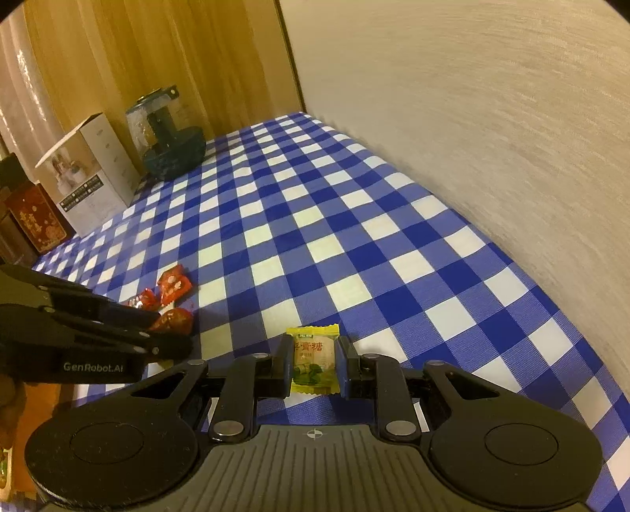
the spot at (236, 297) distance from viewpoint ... 24.8 centimetres
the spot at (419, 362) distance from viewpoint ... 17.3 centimetres
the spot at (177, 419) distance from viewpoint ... 5.6 centimetres
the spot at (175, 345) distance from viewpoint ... 17.6 centimetres
